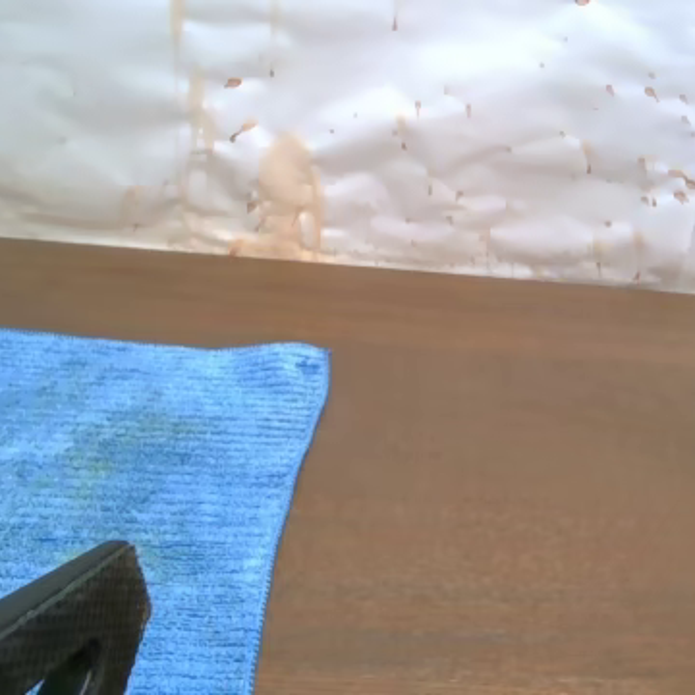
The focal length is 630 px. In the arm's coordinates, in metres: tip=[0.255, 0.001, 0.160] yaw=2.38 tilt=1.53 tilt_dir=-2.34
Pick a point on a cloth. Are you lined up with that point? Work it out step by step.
Cloth: pixel (29, 444)
Going straight down, the gripper lands: below the image
Error right in the image ≈ -0.226 m
Error up in the image ≈ 0.202 m
Image right, in the arm's axes = (cos(yaw), sin(yaw)) = (cos(2.38), sin(2.38)) = (-0.724, 0.690)
Image up, in the arm's axes = (-sin(yaw), cos(yaw)) = (-0.690, -0.724)
Move = error right × image right + error up × image up = -0.226 × (-0.724, 0.690) + 0.202 × (-0.690, -0.724) = (0.024, -0.302) m
Target = tip + move = (0.255, 0.001) + (0.024, -0.302) = (0.279, -0.301) m
Length of the move = √(0.024² + (-0.302)²) = 0.303 m
Lined up (within 0.02 m)? 0.303 ≥ 0.02, so no
